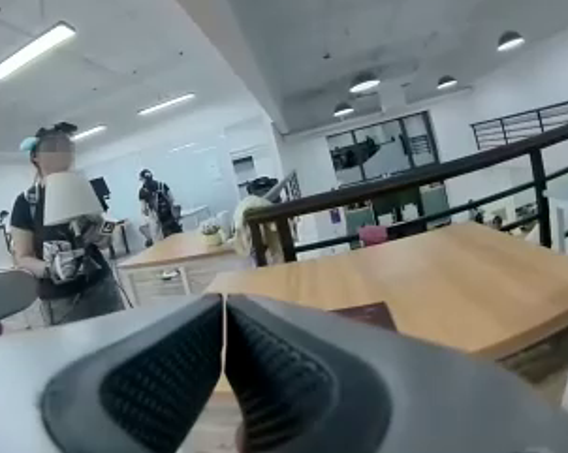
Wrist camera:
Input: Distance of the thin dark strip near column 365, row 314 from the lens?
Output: 78 centimetres
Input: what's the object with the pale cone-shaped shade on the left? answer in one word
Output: lamp
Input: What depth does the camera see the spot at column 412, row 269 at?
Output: 96 centimetres
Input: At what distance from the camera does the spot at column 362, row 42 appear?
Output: 482 centimetres
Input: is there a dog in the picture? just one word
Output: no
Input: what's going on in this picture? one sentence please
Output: a gripper is held near a wooden tabletop in a bright white indoor space, with a person holding a lamp on the left and another person further back.
